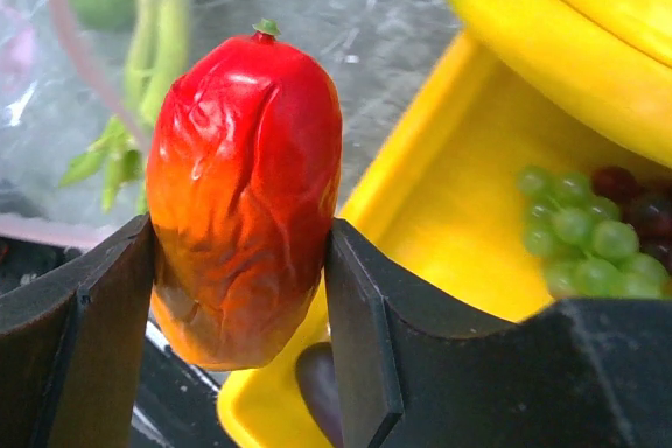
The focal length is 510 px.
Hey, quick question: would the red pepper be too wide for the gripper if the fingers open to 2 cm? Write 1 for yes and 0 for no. 1
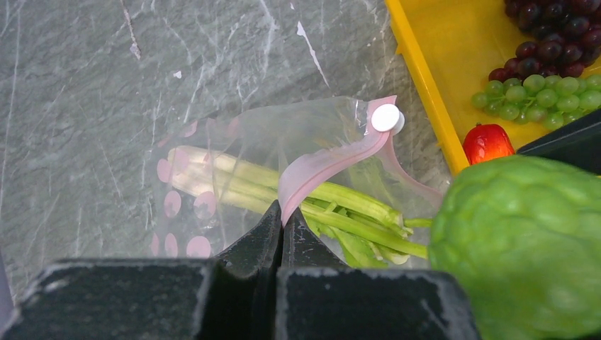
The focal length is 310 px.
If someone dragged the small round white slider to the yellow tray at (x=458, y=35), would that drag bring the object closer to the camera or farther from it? Farther.
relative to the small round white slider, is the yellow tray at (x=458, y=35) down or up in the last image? Up.
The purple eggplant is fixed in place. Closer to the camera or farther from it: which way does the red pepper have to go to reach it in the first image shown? Farther.
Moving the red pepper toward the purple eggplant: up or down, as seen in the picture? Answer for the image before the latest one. Down.
